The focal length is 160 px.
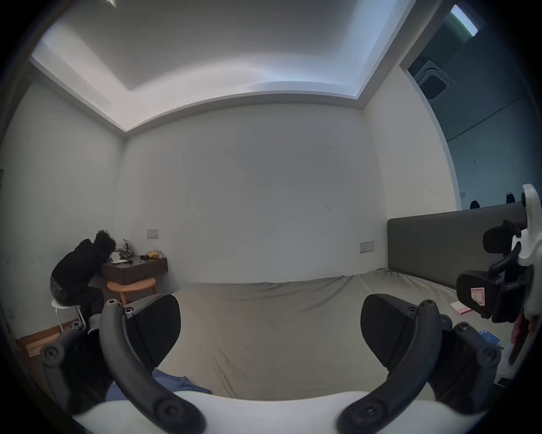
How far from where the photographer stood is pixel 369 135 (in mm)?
1469

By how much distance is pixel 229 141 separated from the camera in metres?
1.472

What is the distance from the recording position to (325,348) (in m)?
0.479

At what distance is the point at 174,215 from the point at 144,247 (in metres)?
0.573

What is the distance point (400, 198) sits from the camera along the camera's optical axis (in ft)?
3.875

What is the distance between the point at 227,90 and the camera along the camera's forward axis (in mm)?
1410

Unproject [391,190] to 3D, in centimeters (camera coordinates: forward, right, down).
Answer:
(130.0, 120.2, -26.7)

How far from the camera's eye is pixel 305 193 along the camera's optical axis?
4.686ft

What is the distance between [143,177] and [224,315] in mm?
1731

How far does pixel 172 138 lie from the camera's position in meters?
1.488

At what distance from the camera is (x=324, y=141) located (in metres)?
1.467

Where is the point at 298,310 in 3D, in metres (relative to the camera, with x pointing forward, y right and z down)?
(0.841, 0.162, 0.551)

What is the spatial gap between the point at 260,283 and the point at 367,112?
7.301ft

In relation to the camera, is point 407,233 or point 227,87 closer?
point 407,233

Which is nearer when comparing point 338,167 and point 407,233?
point 407,233

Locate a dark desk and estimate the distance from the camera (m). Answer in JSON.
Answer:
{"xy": [135, 269], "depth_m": 0.953}

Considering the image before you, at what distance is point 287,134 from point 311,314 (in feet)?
5.091

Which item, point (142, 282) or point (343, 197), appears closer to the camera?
point (142, 282)

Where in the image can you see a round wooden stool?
(132, 286)
